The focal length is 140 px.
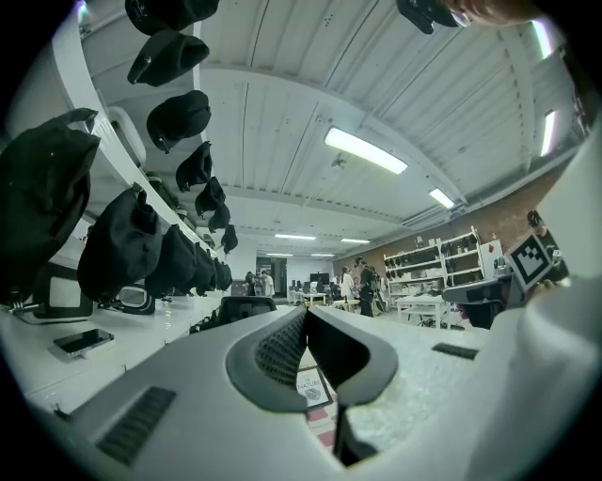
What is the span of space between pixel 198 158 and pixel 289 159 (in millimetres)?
1687

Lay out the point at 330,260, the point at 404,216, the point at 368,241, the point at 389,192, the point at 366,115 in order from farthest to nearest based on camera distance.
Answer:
the point at 330,260 → the point at 368,241 → the point at 404,216 → the point at 389,192 → the point at 366,115

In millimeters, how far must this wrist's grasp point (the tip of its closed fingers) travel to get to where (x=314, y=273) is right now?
5176

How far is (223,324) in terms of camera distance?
59.5 cm

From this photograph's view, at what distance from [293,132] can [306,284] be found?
453.8 cm

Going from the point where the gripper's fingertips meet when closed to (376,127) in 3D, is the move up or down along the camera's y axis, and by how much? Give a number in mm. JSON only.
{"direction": "up", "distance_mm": 1212}

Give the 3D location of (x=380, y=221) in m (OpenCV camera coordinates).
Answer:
(2.104, -0.430, 3.536)

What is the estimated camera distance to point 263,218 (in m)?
3.640

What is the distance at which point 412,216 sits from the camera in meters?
3.592

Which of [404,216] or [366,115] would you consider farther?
[404,216]

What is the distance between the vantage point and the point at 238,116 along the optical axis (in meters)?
1.203

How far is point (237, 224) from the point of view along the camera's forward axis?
3918 millimetres

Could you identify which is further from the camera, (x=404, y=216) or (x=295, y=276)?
(x=295, y=276)

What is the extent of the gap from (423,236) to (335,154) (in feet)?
12.588

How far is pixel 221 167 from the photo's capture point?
74.87 inches

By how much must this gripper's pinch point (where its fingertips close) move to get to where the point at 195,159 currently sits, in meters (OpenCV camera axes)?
(-0.416, -0.350, 0.310)

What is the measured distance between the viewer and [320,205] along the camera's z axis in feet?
9.514

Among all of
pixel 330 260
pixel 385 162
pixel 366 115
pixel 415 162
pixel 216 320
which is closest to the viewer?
pixel 216 320

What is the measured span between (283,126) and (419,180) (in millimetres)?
2593

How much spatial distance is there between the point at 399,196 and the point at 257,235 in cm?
390.1

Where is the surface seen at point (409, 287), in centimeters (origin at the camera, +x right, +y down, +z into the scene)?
(316.7, 148.6, 348.0)

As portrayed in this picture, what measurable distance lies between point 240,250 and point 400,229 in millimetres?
5366

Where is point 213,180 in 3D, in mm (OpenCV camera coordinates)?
(-511, -322, 697)

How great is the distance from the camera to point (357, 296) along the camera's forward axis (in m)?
2.842

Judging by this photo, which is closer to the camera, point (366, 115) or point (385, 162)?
point (366, 115)

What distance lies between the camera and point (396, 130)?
1210 mm

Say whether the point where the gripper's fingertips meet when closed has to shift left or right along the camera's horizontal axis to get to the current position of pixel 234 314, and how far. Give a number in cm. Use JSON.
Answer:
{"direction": "left", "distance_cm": 34.2}
